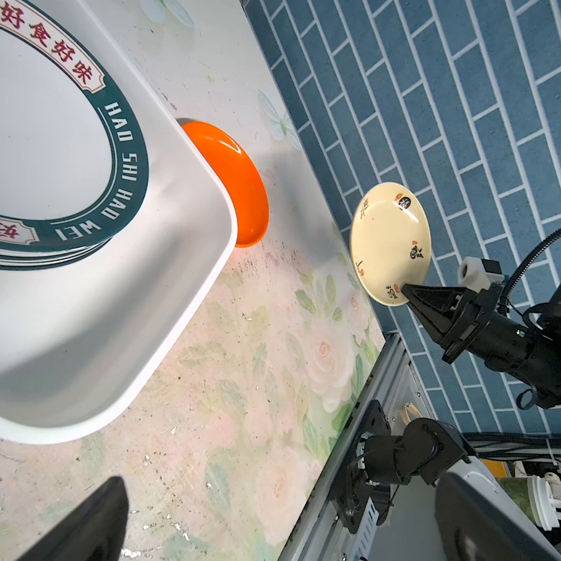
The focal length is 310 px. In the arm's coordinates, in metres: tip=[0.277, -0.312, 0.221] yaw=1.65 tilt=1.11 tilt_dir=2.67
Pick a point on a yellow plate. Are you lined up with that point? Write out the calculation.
Yellow plate: pixel (389, 242)
Spot straight below the gripper: (61, 469)
Gap right in the picture ≈ 0.288 m
Gap up in the picture ≈ 0.248 m
Picture right, in the arm's axes = (cos(yaw), sin(yaw)) = (cos(1.65), sin(1.65)) = (-0.079, 0.997)
Picture up, in the arm's axes = (-sin(yaw), cos(yaw)) = (-0.997, -0.079)
Move = gap right · picture right + gap up · picture up = 0.288 · (-0.079, 0.997) + 0.248 · (-0.997, -0.079) = (-0.270, 0.268) m
New position = tip + move = (0.277, -0.312) + (-0.270, 0.268) = (0.007, -0.044) m
Length of the move = √((-0.270)² + 0.268²) = 0.380 m
Lined up (within 0.02 m)? 0.380 ≥ 0.02, so no
